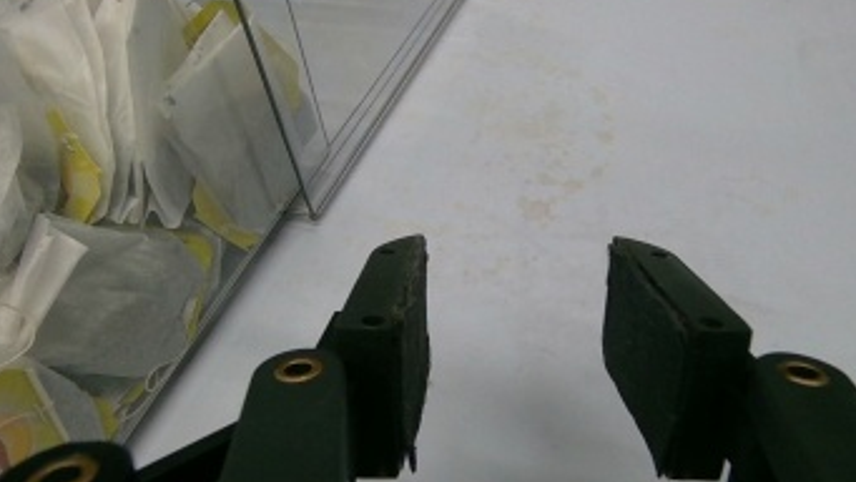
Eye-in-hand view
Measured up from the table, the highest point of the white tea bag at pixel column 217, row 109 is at 0.066 m.
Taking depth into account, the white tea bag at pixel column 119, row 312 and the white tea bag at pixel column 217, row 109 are 0.057 m apart.
